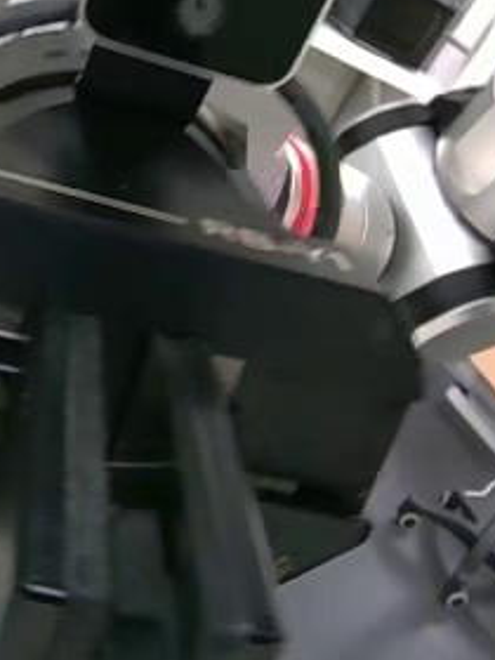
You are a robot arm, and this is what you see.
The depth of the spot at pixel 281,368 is 17 cm.
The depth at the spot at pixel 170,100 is 19 cm.
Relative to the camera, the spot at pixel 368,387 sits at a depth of 18 cm.
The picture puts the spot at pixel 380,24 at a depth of 280 cm.
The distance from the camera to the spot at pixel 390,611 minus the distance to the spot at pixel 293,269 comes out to 202 cm.
